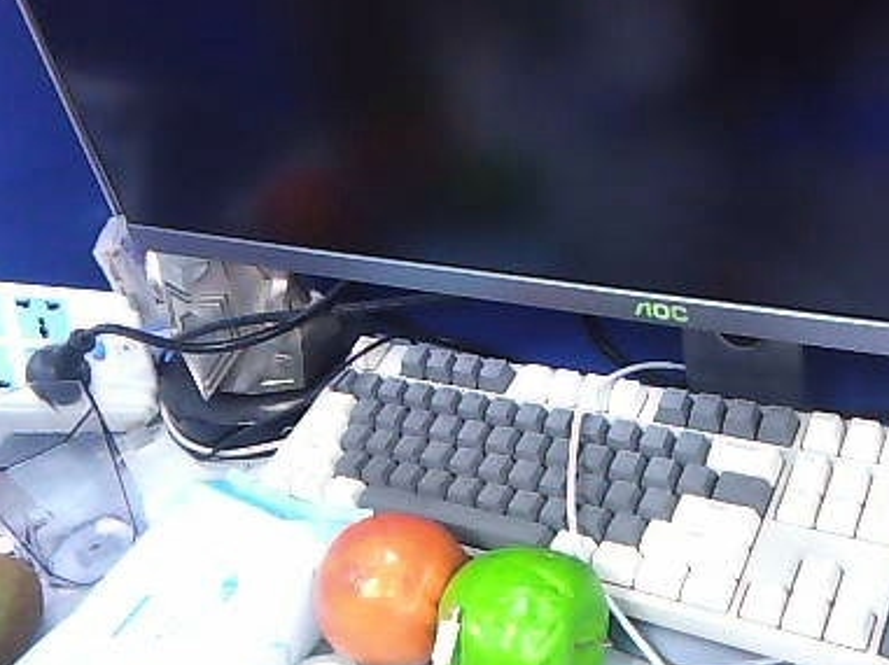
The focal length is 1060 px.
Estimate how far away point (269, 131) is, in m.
0.484
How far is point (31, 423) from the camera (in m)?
0.643
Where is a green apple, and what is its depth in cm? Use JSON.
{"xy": [533, 626], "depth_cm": 45.9}
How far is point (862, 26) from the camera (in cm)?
33.6
